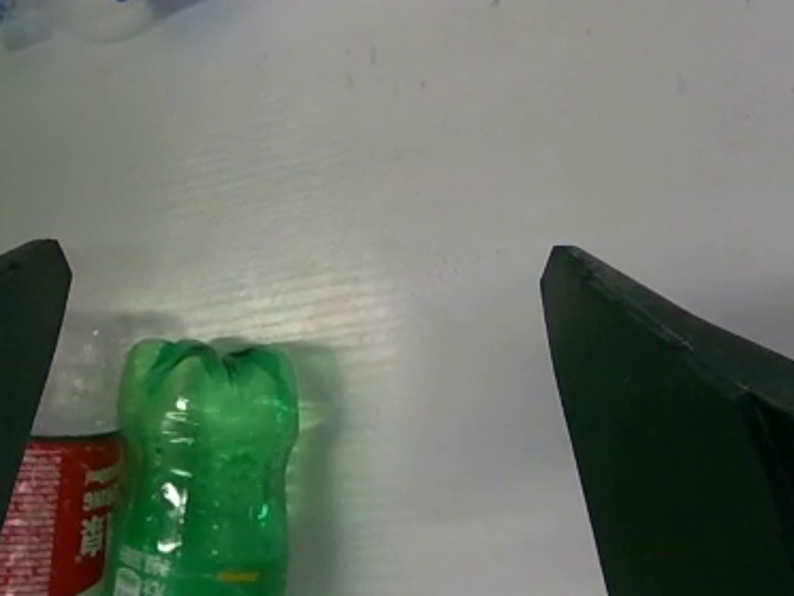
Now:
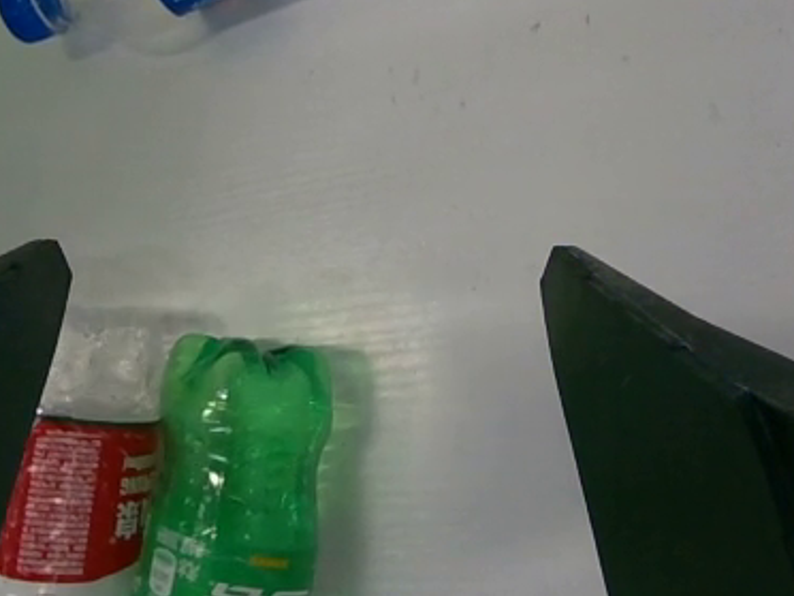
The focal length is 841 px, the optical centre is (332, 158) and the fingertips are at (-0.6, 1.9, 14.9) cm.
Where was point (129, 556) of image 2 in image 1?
[93, 575]
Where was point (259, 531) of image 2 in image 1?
[227, 545]
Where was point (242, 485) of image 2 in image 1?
[207, 499]
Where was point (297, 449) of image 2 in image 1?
[264, 454]
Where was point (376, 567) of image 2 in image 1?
[350, 568]
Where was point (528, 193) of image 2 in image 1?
[497, 175]
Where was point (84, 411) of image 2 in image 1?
[42, 425]
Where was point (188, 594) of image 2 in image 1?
out of view
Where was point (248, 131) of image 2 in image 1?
[200, 120]
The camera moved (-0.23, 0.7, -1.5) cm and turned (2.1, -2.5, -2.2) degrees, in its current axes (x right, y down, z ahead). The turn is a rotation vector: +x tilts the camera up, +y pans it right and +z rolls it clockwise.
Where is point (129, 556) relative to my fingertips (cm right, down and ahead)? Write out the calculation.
Match in image 1: (93, 575)
Lens distortion: small
Corrected for the turn = (93, 575) rotated by (-2.1, 2.5, 2.2) degrees = (112, 600)
Parallax in y = 600 − 556 = 44 px
Pixels from centre = 600 − 158 = 442 px
Depth = (focal length × move down − pixels from centre × move ahead) ÷ parallax = (841 × 0.7 − 442 × (-1.5)) ÷ 44 = (588.7 − (-663)) ÷ 44 = 1251.7 ÷ 44 = 28.4 cm
Right of the camera ≈ -6.9 cm
Down from the camera ≈ 13.6 cm
Offset = (right, down, depth) − fingertips = (-6.9, 13.6, 28.4) − (-0.6, 1.9, 14.9) = (-6.3, 11.7, 13.5) cm
Would closing now pinch that exact spot? no
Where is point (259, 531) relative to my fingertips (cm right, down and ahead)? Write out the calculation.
Match in image 1: (227, 545)
Lens distortion: small
Corrected for the turn = (227, 545) rotated by (-2.1, 2.5, 2.2) degrees = (247, 577)
Parallax in y = 577 − 531 = 46 px
Pixels from centre = 577 − 158 = 419 px
Depth = (focal length × move down − pixels from centre × move ahead) ÷ parallax = (841 × 0.7 − 419 × (-1.5)) ÷ 46 = (588.7 − (-628.5)) ÷ 46 = 1217.2 ÷ 46 = 26.5 cm
Right of the camera = (x − centre x) × depth ÷ focal length = (259 − 332) × 26.5 ÷ 841 = -2.3 cm
Down from the camera = (y − centre y) × depth ÷ focal length = (531 − 158) × 26.5 ÷ 841 = 11.8 cm
Offset = (right, down, depth) − fingertips = (-2.3, 11.8, 26.5) − (-0.6, 1.9, 14.9) = (-1.7, 9.9, 11.6) cm
Would closing now pinch that exact spot? no
